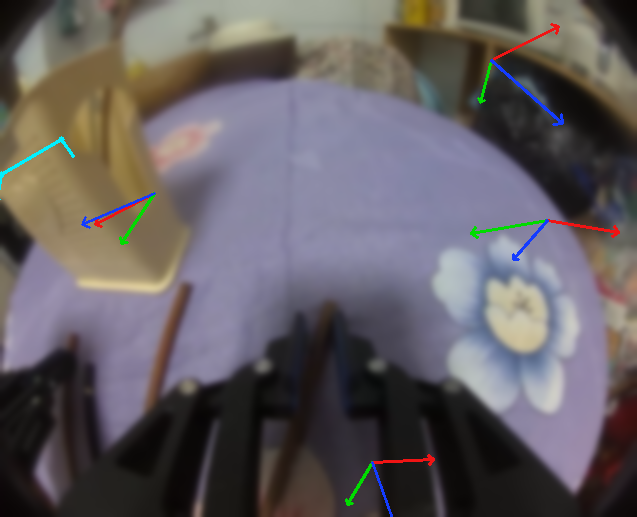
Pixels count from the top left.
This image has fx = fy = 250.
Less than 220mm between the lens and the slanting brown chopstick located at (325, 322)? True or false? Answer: true
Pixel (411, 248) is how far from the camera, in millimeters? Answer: 156mm
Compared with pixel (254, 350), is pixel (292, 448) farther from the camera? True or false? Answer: false
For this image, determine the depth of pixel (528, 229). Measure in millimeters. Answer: 162mm
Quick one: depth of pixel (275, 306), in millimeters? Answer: 137mm
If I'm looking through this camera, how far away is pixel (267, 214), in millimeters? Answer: 181mm
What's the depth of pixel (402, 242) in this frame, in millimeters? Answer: 160mm
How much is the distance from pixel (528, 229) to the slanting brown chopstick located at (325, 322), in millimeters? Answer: 201mm
